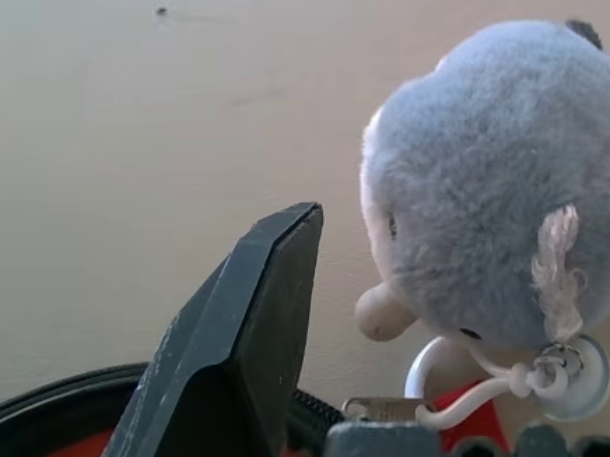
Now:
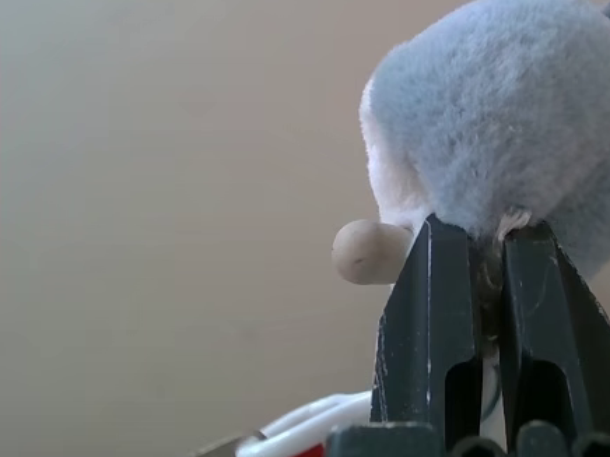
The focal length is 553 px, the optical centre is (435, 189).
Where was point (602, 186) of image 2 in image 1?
moved
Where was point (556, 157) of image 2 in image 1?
moved
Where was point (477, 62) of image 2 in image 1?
moved
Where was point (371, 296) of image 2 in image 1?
out of view
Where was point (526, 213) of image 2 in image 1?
moved
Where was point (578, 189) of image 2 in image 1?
moved
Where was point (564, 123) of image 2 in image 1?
moved
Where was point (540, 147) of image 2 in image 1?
moved
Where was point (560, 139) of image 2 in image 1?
moved
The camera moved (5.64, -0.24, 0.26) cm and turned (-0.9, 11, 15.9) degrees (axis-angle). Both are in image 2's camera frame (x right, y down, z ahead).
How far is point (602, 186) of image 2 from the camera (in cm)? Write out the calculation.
Same point in image 1: it moved, so can't triangulate
Depth by eye ≈ 11.7 cm
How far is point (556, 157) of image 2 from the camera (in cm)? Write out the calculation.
Same point in image 1: it moved, so can't triangulate
Depth by eye ≈ 10.8 cm
